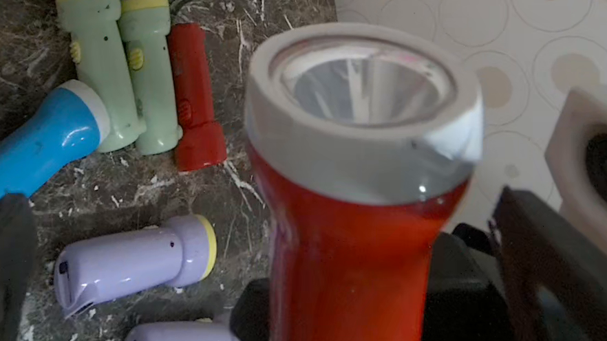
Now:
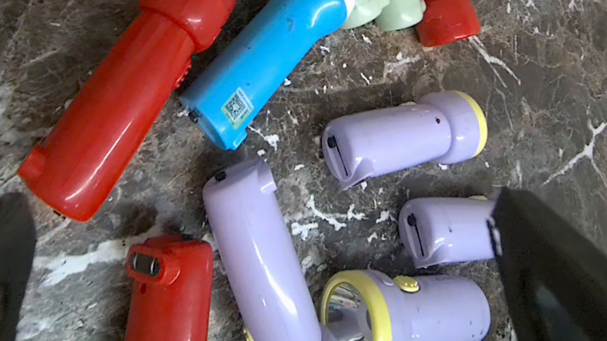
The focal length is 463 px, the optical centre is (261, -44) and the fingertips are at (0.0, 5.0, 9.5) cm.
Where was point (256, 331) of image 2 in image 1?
out of view
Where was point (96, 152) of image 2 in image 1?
out of view
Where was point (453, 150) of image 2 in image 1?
[183, 273]
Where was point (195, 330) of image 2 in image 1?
out of view
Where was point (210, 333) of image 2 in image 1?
out of view
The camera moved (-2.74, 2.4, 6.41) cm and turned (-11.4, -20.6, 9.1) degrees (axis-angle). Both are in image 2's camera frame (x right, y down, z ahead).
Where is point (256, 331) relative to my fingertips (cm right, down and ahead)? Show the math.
In image 1: out of view, so can't triangulate
Depth ≈ 22.6 cm
Right of the camera ≈ -0.3 cm
Down from the camera ≈ 17.2 cm
From the fingertips = (right, down, depth) - fingertips = (-0.3, 17.2, 22.6) - (0.0, 5.0, 9.5) = (-0.3, 12.2, 13.1) cm
If I closed now, would that point be between the fingertips? no
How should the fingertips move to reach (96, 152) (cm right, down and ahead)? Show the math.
In image 1: out of view, so can't triangulate
Depth ≈ 19.8 cm
Right of the camera ≈ -7.1 cm
Down from the camera ≈ 7.9 cm
From the fingertips = (right, down, depth) - fingertips = (-7.1, 7.9, 19.8) - (0.0, 5.0, 9.5) = (-7.1, 2.9, 10.3) cm
If I closed now, would that point be between the fingertips? no
